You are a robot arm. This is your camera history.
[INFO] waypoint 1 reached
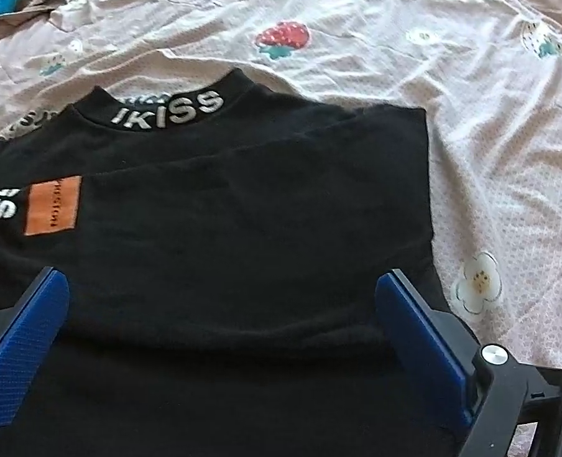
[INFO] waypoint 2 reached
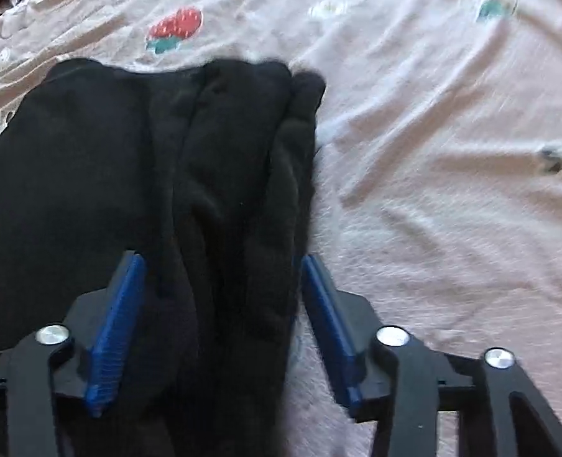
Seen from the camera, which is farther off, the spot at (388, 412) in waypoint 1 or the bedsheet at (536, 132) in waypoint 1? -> bedsheet at (536, 132) in waypoint 1
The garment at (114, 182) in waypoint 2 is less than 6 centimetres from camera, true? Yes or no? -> No.
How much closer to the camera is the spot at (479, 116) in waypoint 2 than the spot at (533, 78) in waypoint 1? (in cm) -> 7.8
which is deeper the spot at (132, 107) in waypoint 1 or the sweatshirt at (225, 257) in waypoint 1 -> spot at (132, 107) in waypoint 1
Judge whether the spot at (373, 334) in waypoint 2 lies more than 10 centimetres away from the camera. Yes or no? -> No.
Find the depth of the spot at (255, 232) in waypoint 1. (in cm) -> 21.2
